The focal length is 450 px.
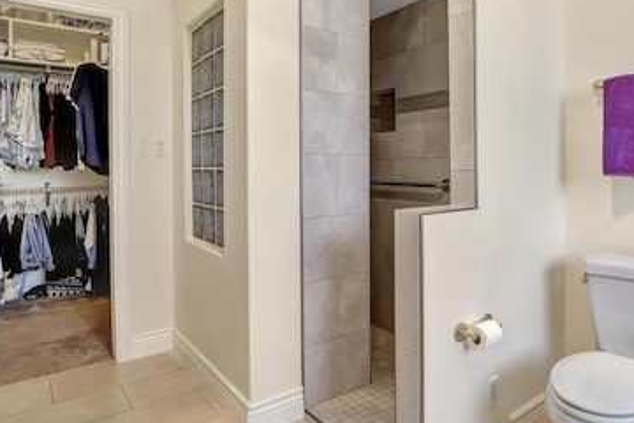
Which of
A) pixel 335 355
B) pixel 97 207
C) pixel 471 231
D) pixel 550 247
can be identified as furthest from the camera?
pixel 97 207

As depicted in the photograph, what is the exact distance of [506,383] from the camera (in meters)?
1.73

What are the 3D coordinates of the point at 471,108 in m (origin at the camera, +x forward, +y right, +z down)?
(1.51, 0.56, -0.37)

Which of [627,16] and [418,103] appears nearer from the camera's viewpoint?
[627,16]

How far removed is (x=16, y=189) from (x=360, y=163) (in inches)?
123

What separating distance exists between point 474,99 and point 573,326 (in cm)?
118

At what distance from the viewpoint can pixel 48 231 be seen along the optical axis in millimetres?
4071

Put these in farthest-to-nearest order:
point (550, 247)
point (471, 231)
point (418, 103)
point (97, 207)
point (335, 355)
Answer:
1. point (97, 207)
2. point (418, 103)
3. point (335, 355)
4. point (550, 247)
5. point (471, 231)

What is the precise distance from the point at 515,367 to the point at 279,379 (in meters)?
1.03

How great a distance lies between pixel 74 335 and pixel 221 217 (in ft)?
5.44

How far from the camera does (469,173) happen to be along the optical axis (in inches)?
60.8

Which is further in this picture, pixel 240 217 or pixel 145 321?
pixel 145 321

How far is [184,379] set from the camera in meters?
2.65

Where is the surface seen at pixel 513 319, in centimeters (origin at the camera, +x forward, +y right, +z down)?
(173, 79, 43)

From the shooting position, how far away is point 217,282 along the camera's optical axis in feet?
7.75

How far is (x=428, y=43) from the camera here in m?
2.63

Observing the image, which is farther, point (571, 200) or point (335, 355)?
point (335, 355)

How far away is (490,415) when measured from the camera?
1687 mm

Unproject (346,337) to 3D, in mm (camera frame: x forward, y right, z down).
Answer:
(2304, 168, 616)

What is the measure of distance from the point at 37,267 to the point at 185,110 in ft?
7.09

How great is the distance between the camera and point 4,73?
3826 mm

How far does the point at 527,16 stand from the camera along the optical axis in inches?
64.4

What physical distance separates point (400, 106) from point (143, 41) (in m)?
1.62
